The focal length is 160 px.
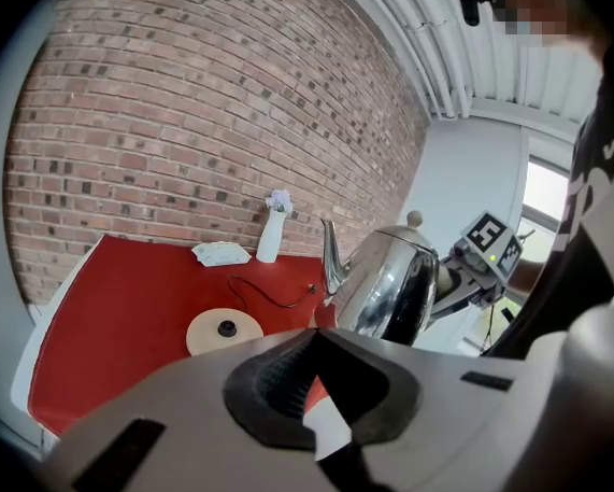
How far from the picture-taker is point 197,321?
290 millimetres

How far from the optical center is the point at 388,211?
4.750 ft

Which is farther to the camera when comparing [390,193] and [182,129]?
[390,193]

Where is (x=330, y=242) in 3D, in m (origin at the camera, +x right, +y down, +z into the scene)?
(0.029, -0.004, 0.197)

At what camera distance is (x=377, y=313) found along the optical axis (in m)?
0.16

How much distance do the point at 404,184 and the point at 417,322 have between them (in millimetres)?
1728

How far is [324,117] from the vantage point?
0.72m

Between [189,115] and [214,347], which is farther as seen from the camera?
[189,115]

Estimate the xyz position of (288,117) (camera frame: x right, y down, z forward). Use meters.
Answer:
(-0.088, -0.586, 0.627)

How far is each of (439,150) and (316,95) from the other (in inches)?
64.61

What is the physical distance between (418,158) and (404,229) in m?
1.96

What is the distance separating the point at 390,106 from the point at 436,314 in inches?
58.22

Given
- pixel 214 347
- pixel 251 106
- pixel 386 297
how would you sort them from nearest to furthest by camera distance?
1. pixel 386 297
2. pixel 214 347
3. pixel 251 106

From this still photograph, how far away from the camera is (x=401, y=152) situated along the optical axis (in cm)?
122.3

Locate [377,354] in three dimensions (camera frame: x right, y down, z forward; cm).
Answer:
(3.4, 5.3, 6.6)

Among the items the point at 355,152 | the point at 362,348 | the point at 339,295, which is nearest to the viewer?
the point at 362,348

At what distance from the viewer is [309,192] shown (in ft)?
2.82

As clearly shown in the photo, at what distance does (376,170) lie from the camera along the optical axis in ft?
3.66

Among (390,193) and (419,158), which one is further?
(419,158)

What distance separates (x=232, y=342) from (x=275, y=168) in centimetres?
69.4

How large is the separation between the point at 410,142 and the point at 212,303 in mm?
1913

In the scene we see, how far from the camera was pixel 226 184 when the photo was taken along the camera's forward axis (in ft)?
1.99

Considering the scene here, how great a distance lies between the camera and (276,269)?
706 mm
